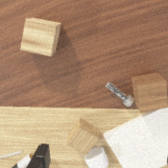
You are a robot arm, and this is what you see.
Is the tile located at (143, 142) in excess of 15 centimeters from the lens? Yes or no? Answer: yes
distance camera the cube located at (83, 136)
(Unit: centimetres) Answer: 29.2 centimeters
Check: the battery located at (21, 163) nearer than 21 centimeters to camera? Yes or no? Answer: no
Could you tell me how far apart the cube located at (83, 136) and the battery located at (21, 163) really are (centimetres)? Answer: 12.0 centimeters
